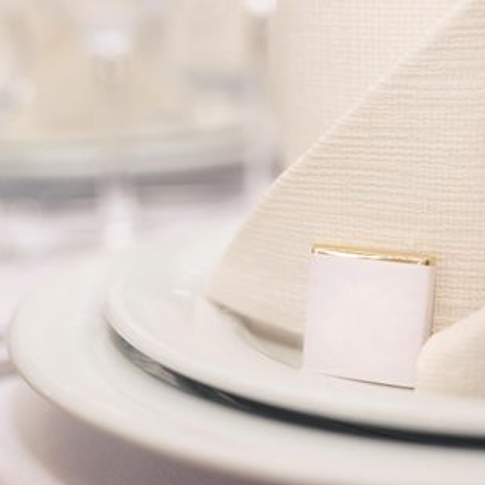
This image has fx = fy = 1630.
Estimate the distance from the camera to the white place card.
45.0 centimetres.
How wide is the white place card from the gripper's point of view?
Best guess: 3.5 centimetres.
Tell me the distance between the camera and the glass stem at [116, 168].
Roughly 79.9 centimetres.
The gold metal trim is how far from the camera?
About 45.0 centimetres.
